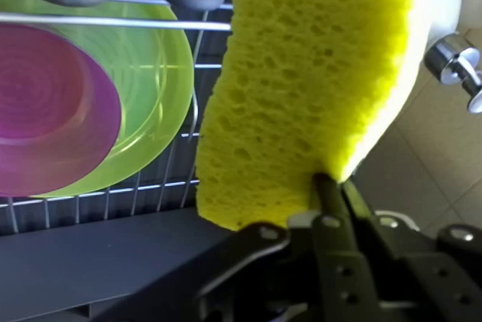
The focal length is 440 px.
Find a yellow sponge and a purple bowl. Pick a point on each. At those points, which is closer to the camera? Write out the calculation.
Yellow sponge: at (309, 72), depth ≈ 14.6 cm
Purple bowl: at (12, 114), depth ≈ 31.0 cm
Compare the depths: 14.6 < 31.0
Closer to the camera: yellow sponge
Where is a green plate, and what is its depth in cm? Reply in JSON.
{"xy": [157, 90], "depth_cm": 36.7}
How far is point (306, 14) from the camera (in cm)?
13.9
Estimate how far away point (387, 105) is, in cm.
14.0
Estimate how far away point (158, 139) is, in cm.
37.1
